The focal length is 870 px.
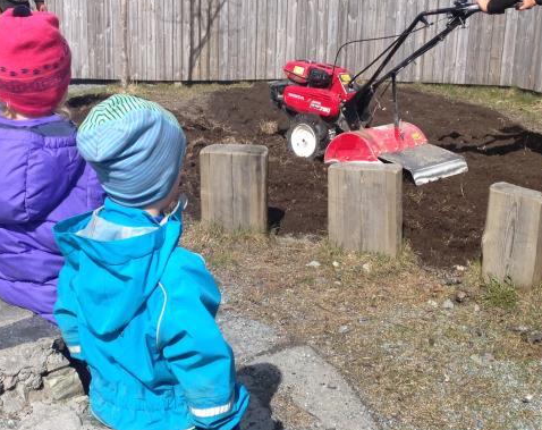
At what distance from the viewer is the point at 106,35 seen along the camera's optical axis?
12.3 meters

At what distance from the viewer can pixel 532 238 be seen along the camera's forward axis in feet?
16.3

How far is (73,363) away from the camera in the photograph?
335cm

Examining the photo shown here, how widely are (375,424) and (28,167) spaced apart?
2027mm

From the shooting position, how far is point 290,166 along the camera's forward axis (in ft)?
24.4

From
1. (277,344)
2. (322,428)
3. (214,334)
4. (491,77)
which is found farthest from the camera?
(491,77)

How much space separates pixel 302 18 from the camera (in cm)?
1167

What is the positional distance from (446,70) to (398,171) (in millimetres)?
6350

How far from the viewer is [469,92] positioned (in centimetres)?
1094

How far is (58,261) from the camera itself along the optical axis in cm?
306

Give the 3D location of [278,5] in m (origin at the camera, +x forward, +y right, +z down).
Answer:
(11.73, 0.10, -2.84)

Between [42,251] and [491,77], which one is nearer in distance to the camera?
[42,251]

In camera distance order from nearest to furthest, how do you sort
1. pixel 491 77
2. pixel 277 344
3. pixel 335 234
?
pixel 277 344, pixel 335 234, pixel 491 77

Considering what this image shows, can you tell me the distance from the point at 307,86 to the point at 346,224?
92.5 inches

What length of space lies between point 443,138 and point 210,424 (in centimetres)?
620

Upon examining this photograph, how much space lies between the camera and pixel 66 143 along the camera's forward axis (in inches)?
114

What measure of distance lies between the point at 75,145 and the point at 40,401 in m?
0.84

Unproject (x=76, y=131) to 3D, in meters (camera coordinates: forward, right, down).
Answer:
(2.83, -0.64, -0.28)

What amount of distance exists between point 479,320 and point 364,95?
3077 millimetres

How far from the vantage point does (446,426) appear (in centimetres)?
395

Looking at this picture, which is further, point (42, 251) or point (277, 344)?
point (277, 344)

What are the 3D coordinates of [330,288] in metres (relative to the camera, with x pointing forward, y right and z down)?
(5.28, 0.36, 0.44)

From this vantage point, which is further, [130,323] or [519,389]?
[519,389]
